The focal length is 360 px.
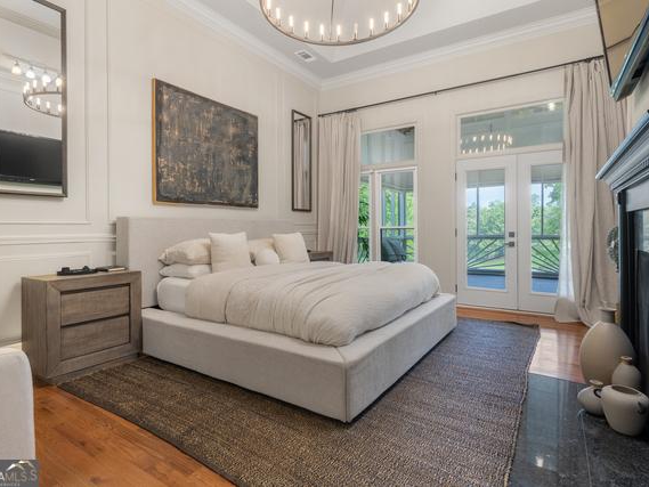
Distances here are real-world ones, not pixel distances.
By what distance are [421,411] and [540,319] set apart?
2.79 m

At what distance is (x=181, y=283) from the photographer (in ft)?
9.74

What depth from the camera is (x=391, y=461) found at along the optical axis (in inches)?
61.5

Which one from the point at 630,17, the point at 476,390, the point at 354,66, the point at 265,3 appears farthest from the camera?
the point at 354,66

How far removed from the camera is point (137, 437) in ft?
5.75

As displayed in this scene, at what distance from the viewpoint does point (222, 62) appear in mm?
4194

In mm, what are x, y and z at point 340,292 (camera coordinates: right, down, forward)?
(95, 293, 2149)

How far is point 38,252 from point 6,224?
11.0 inches

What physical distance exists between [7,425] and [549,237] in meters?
4.84

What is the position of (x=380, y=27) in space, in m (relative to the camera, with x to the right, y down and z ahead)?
(0.69, -2.65, 4.44)

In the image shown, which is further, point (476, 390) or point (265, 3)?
point (265, 3)

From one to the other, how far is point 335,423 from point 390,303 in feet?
2.74

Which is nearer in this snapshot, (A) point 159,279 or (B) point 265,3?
(B) point 265,3

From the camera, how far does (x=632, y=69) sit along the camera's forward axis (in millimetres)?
1754

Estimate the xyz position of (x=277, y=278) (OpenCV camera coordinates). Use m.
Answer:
(-0.33, 0.25, 2.55)

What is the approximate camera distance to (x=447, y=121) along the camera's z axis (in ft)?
15.6

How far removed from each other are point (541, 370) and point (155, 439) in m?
2.53

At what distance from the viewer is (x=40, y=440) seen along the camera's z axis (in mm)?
1727

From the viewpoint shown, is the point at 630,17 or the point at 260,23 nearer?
the point at 630,17

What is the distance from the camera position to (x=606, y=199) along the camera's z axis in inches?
149

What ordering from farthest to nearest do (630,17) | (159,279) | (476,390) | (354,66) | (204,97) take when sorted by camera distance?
(354,66) → (204,97) → (159,279) → (476,390) → (630,17)

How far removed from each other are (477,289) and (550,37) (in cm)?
305

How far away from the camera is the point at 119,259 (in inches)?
122
